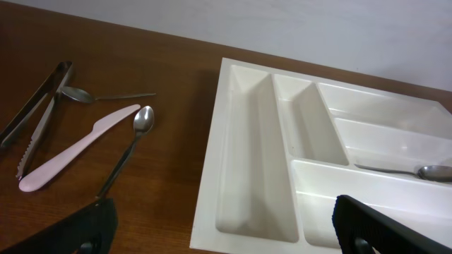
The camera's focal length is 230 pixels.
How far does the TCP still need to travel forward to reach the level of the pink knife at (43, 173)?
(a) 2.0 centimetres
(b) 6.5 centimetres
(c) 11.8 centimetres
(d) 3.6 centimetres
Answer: (c) 11.8 centimetres
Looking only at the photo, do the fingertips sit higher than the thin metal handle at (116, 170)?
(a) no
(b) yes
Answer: (a) no
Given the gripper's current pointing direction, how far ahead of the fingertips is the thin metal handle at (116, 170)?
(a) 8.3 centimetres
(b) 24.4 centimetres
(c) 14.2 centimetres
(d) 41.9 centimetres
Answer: (c) 14.2 centimetres
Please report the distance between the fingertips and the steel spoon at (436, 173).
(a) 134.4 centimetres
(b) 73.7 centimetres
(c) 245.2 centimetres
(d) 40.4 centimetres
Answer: (d) 40.4 centimetres
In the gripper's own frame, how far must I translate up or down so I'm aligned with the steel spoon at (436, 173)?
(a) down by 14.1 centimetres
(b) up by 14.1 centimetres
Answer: (a) down by 14.1 centimetres
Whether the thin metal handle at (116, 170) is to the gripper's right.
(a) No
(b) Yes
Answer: (a) No
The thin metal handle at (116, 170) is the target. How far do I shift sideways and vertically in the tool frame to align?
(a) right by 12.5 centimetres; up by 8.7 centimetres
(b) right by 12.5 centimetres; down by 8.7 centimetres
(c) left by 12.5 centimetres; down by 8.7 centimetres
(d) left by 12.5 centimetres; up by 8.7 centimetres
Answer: (c) left by 12.5 centimetres; down by 8.7 centimetres
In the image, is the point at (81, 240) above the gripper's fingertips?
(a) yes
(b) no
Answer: (b) no
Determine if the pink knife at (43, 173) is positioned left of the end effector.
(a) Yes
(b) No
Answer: (a) Yes
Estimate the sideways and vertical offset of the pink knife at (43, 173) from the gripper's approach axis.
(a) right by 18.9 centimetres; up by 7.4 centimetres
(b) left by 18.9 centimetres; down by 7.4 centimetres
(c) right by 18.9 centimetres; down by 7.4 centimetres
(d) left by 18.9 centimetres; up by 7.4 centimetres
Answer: (b) left by 18.9 centimetres; down by 7.4 centimetres
